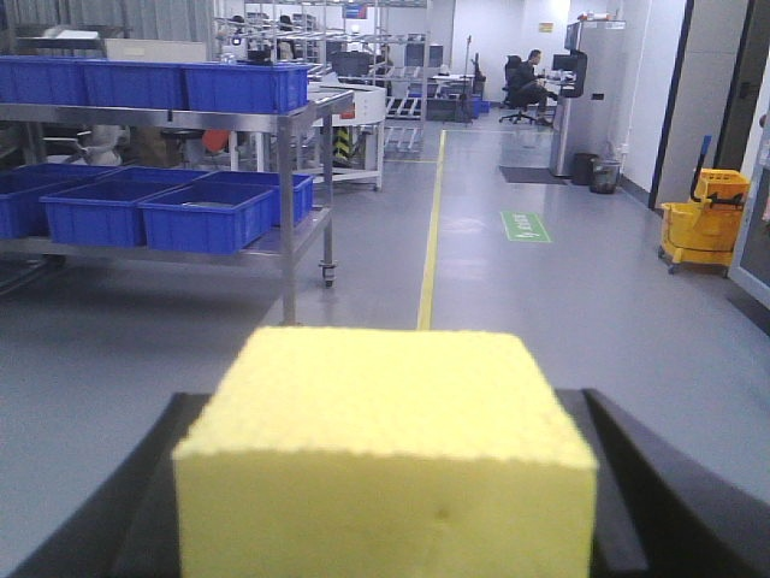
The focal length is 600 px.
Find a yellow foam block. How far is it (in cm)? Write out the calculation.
Position in the image: (385, 446)
Edge pixels: (173, 452), (591, 452)
Span in the image = 591 - 173 = 418 px
Actual span ≈ 5.0 cm
Depth = focal length * actual span / span in the image = 600 * 5.0 / 418 = 7.2 cm
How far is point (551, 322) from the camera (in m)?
2.481
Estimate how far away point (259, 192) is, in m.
2.460
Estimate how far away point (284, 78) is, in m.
1.958
